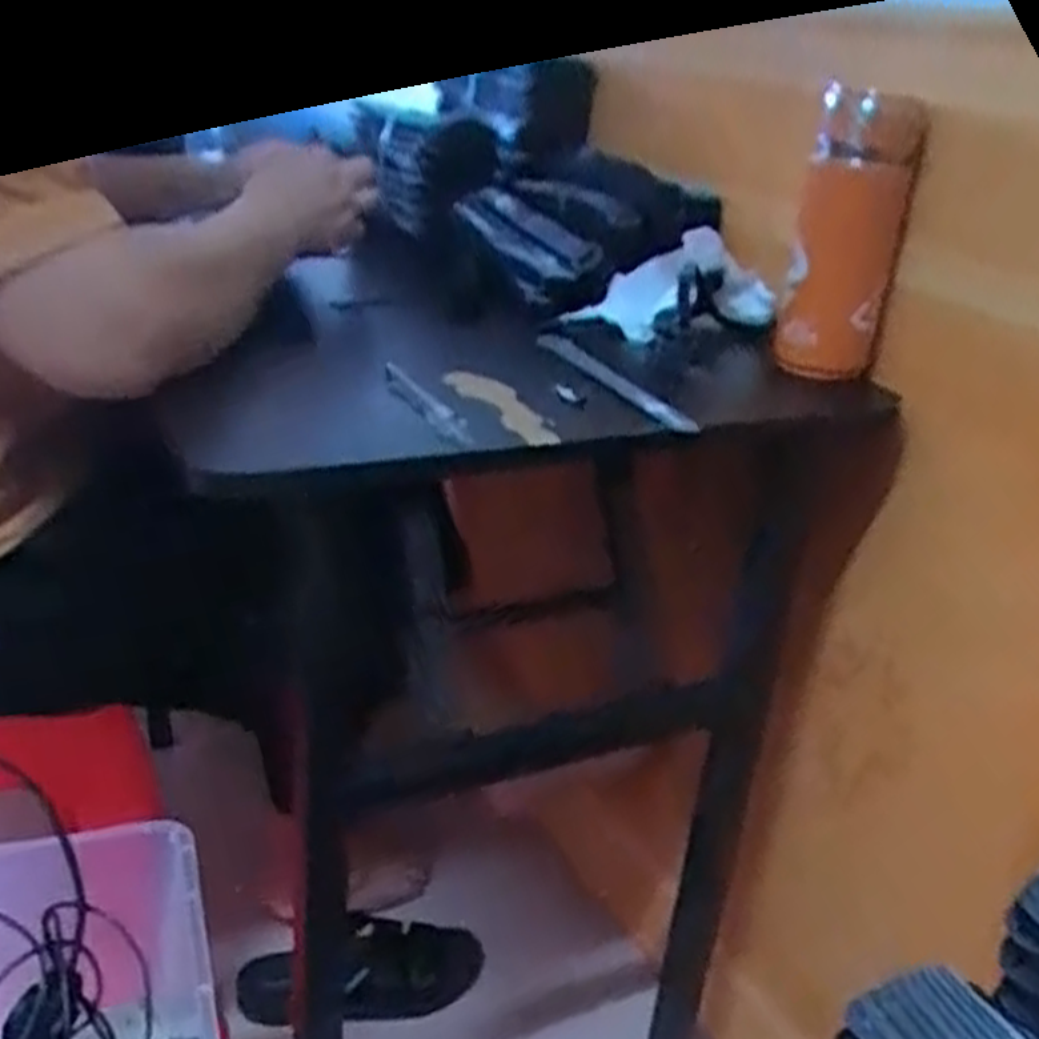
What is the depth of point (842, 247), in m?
0.73
